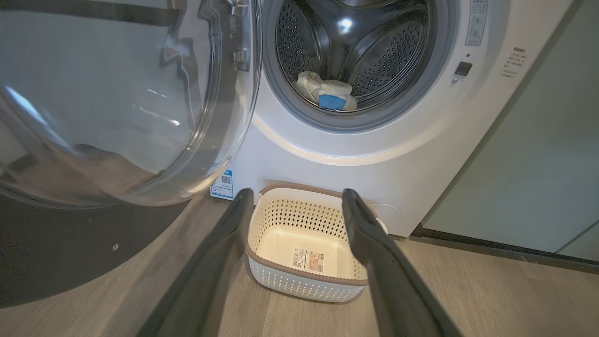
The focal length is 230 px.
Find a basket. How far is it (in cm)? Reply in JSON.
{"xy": [309, 247], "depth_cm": 61.2}
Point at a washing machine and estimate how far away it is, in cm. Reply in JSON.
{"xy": [433, 57], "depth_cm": 38.3}
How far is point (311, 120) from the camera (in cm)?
49.3
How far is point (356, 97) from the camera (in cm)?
59.5
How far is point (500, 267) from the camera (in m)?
0.642
